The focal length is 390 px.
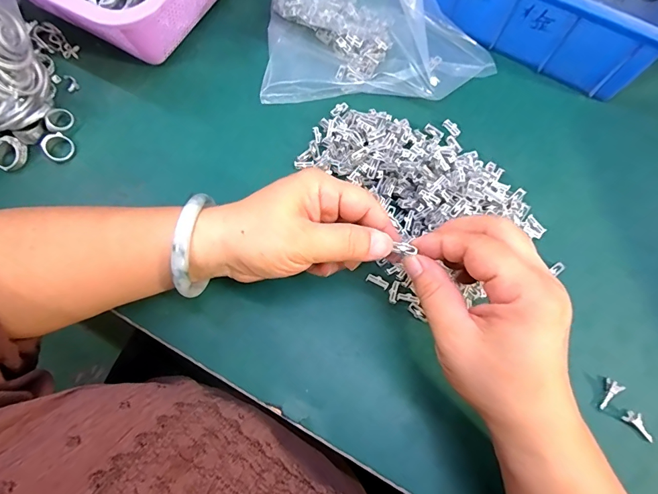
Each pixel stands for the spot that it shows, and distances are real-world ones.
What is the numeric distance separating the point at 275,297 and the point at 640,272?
0.898ft

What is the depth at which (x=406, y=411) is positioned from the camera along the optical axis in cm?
27.8

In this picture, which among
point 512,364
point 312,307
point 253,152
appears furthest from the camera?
point 253,152

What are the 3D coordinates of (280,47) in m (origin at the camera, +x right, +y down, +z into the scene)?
(-0.046, -0.182, 0.356)

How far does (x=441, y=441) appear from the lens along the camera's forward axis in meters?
0.272

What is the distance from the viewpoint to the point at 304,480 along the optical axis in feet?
0.811

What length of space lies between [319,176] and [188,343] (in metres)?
0.157

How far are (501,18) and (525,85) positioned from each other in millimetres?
61

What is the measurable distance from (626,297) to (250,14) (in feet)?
1.319

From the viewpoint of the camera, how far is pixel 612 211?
0.338 metres

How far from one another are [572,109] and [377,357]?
0.277m

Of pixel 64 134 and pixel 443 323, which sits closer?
pixel 443 323

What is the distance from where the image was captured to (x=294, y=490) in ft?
0.753

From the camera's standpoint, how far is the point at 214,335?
285mm

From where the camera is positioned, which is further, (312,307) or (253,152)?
(253,152)

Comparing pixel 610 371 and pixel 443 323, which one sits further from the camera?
pixel 610 371

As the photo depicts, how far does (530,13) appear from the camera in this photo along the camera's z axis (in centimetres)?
34.0

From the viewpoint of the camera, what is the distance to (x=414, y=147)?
32.4 cm

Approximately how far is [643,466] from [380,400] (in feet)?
0.558

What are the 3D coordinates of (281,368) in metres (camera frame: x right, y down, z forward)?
(-0.035, 0.087, 0.280)

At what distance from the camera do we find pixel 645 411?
0.943 feet

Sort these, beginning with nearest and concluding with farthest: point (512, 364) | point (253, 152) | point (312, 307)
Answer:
1. point (512, 364)
2. point (312, 307)
3. point (253, 152)

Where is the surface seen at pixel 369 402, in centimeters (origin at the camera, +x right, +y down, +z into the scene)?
(2.7, 10.8, 27.8)
